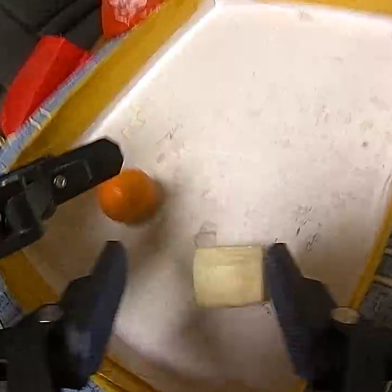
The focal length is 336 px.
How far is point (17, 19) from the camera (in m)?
0.902
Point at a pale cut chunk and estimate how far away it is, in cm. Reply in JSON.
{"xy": [228, 276], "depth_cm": 14.0}
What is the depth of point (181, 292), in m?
0.166
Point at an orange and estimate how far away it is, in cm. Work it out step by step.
Pixel: (127, 202)
Edges: (114, 221), (145, 173)
Size in the image = sqrt((145 - 114)^2 + (221 - 173)^2) = 57 px
Real size ≈ 3.3 cm
Distance from the camera = focal length * real size / size in the image = 336 * 3.3 / 57 = 19.5 cm
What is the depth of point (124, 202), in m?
0.181
